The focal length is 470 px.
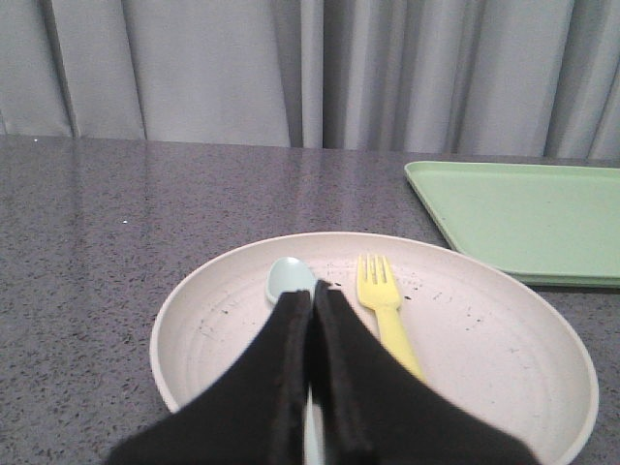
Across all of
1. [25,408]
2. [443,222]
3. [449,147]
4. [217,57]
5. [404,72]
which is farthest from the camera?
[449,147]

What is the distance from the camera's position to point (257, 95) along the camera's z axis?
62.4 cm

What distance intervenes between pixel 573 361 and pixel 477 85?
1.696 feet

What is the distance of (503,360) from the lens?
0.25 metres

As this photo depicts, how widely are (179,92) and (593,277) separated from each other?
0.51m

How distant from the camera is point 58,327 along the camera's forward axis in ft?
0.85

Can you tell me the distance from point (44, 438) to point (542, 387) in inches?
8.59

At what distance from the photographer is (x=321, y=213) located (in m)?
0.43

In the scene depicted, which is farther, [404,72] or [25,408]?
[404,72]

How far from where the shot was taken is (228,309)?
271 millimetres

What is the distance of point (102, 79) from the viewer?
0.61 meters

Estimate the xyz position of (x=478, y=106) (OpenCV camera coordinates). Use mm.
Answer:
(234, -147, 667)

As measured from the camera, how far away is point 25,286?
0.977ft

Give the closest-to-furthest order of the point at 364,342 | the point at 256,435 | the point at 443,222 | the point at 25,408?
the point at 256,435 < the point at 364,342 < the point at 25,408 < the point at 443,222

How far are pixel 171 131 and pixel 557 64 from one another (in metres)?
0.52

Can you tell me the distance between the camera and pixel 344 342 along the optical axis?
0.09 m

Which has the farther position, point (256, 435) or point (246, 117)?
point (246, 117)

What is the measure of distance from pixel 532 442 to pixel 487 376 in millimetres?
43

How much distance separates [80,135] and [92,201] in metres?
0.25

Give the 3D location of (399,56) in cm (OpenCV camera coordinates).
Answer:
(12.0, -20.8, 64.4)

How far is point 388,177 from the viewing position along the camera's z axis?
54.0cm

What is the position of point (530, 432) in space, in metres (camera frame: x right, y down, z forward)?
(0.093, 0.094, 0.204)

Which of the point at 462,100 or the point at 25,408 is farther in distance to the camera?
the point at 462,100
